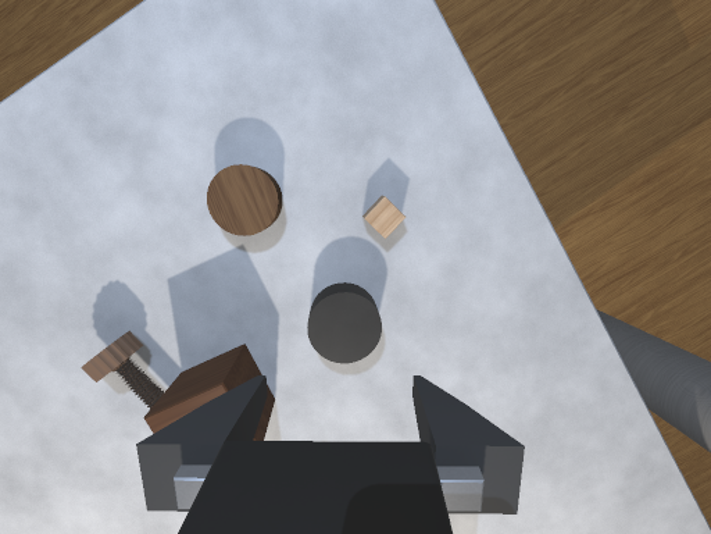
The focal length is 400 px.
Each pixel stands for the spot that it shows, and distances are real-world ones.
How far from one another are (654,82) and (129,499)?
60.39 inches

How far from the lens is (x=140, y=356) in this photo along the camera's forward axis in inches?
12.45

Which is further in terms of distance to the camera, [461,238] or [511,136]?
[511,136]

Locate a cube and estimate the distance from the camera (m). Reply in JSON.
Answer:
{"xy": [383, 216], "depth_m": 0.283}

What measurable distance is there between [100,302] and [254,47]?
22.0cm

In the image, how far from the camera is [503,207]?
1.011 ft

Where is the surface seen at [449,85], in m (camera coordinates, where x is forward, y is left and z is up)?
(0.289, -0.068, 0.131)

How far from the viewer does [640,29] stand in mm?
1137

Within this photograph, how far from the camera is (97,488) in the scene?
1.104 ft

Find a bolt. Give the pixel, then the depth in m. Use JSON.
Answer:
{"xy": [124, 367], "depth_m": 0.291}

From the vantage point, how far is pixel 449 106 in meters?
0.292

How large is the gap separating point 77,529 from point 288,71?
41.3 centimetres

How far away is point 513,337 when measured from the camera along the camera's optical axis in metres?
0.329

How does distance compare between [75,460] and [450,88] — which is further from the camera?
[75,460]

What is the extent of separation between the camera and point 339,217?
303mm

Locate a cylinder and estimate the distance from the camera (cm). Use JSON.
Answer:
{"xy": [343, 323], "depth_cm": 28.8}

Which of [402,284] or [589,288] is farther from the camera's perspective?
[589,288]

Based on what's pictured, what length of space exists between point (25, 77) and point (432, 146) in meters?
1.299

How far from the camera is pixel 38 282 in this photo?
301 mm

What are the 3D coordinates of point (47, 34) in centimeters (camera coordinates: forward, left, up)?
(106.3, 81.6, 61.7)
